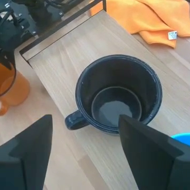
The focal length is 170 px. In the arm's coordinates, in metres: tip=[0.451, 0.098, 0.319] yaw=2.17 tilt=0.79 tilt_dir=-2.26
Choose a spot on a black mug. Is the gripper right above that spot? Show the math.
Black mug: pixel (120, 100)
Spot straight below the gripper: (110, 148)
Gap right in the picture ≈ 0.023 m
Gap up in the picture ≈ 0.073 m
Picture right, in the arm's axes = (cos(yaw), sin(yaw)) = (cos(2.17), sin(2.17)) = (-0.564, 0.826)
Picture up, in the arm's axes = (-sin(yaw), cos(yaw)) = (-0.826, -0.564)
Move = gap right × picture right + gap up × picture up = 0.023 × (-0.564, 0.826) + 0.073 × (-0.826, -0.564) = (-0.073, -0.022) m
New position = tip + move = (0.451, 0.098) + (-0.073, -0.022) = (0.378, 0.076) m
Length of the move = √((-0.073)² + (-0.022)²) = 0.076 m
Lined up (within 0.02 m)? 0.076 ≥ 0.02, so no
